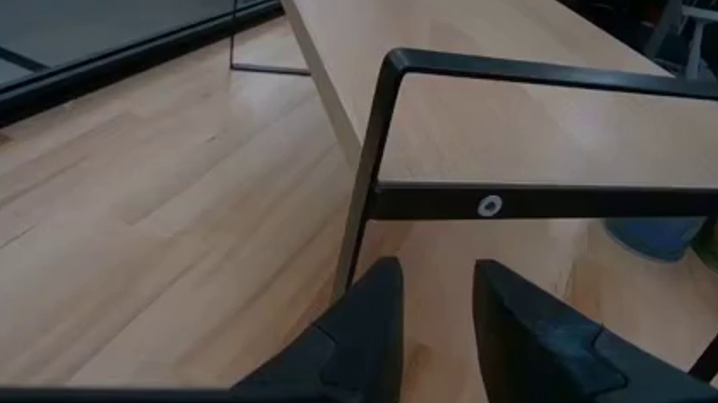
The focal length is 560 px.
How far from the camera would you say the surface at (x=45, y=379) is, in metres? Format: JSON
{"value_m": 0.232}
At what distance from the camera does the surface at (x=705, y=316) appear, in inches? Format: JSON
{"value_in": 13.3}
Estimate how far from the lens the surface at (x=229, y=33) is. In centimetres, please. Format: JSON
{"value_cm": 58.0}
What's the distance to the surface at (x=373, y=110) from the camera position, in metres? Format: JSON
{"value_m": 0.133}
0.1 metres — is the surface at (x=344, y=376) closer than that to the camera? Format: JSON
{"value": true}
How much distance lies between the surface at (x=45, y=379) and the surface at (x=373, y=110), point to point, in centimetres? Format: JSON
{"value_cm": 18.8}
